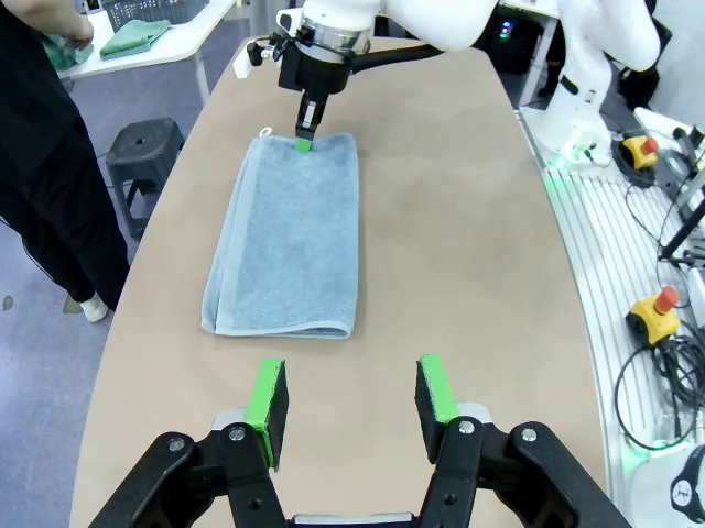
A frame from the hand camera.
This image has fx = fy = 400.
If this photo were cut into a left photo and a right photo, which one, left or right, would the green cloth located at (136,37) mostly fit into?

left

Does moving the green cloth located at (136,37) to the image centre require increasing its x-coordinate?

yes

